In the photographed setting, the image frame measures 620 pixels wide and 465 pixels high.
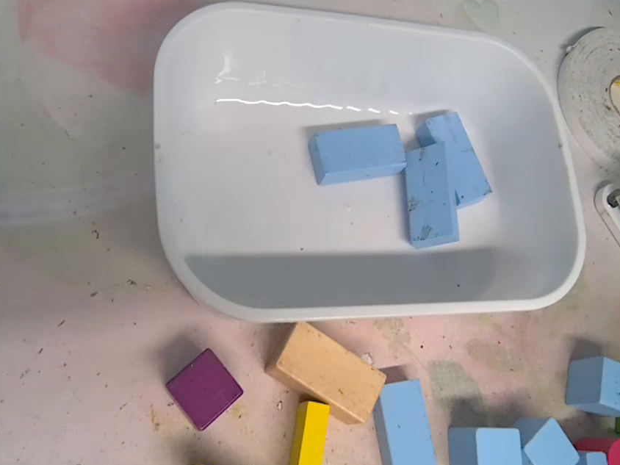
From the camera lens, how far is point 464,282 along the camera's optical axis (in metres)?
0.341

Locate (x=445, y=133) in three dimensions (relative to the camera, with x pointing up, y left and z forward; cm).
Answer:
(6.3, -9.5, 36.1)

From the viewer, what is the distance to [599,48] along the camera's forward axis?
0.441 m

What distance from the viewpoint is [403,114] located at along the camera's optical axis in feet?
1.218

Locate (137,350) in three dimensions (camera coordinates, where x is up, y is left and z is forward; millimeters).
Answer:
(-63, 97, 270)

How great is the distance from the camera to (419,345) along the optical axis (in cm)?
31.9

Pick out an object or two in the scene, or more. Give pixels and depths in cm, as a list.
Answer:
- purple cube (204,388): 24.5 cm
- white tub (257,129): 33.4 cm

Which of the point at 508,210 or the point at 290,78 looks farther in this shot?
the point at 508,210

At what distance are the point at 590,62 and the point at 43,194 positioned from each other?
427 mm

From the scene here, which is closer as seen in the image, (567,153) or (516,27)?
(567,153)

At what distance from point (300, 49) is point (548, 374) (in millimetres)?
261

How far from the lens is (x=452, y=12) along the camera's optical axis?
1.379 feet

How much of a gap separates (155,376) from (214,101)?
6.60 inches

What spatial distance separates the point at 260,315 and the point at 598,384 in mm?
234

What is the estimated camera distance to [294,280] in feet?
1.007

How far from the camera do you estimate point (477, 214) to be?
0.364 m

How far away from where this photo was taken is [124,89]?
1.047ft

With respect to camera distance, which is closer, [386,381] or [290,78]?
[386,381]
